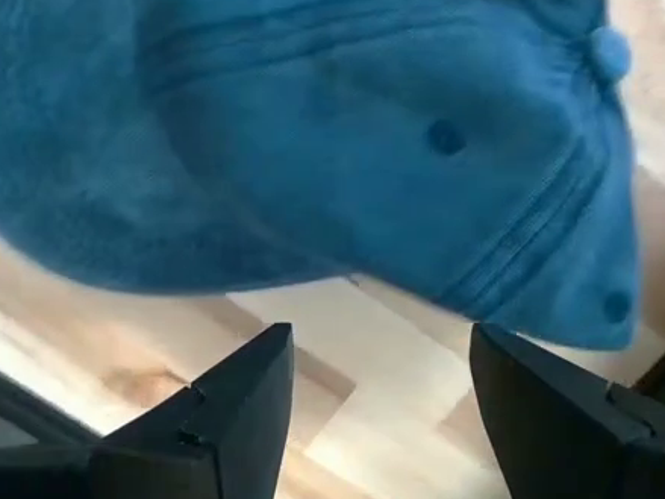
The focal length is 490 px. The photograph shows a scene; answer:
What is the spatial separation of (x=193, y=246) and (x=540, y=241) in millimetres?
108

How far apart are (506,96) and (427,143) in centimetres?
2.3

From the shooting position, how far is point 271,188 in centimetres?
12.7

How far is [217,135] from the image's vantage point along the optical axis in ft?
0.410

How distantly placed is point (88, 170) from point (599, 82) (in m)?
0.156

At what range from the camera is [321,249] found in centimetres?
13.0

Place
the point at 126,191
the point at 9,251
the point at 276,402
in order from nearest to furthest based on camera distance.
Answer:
the point at 276,402 < the point at 126,191 < the point at 9,251

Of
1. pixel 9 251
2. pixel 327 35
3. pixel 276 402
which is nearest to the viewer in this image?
pixel 276 402

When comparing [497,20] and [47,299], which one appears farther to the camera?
[47,299]

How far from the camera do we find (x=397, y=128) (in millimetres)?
125

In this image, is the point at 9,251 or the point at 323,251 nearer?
the point at 323,251

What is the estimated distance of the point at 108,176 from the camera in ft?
0.486

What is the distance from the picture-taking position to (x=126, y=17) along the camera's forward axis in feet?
0.439

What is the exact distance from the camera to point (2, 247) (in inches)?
8.28

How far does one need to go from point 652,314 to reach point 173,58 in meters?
0.190

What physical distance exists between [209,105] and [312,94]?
26 millimetres

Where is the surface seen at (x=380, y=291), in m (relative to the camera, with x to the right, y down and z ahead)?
(0.020, 0.017, 0.197)

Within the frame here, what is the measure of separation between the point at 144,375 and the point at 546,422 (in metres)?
0.189

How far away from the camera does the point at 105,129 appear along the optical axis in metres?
0.142

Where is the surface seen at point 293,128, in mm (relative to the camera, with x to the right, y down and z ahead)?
(-10, -30, 124)

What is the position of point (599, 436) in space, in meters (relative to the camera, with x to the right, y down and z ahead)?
(0.034, 0.024, 0.061)

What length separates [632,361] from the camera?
0.192m

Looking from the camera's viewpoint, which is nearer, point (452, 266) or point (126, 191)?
point (452, 266)
